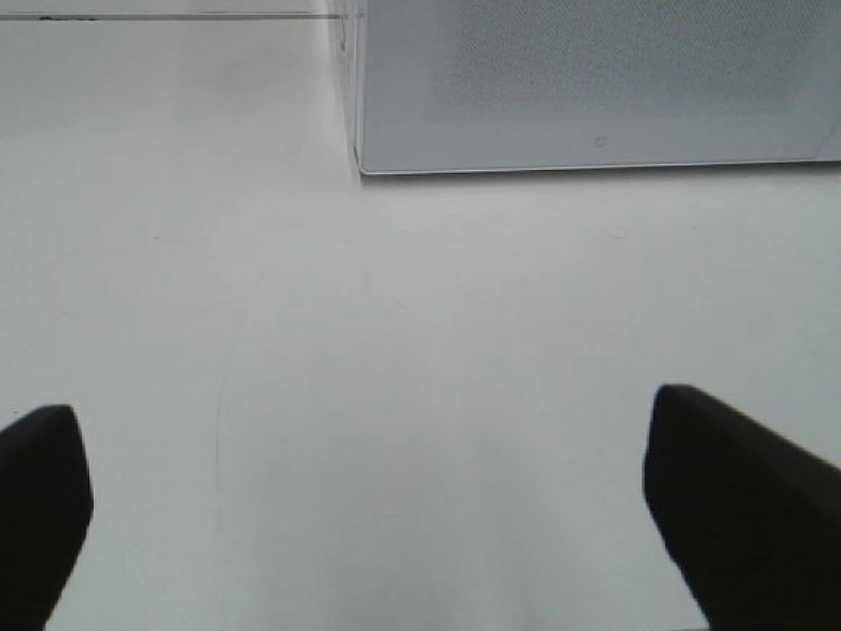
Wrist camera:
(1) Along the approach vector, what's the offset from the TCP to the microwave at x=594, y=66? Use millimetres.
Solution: Around 393 mm
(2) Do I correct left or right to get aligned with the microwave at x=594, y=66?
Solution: Right
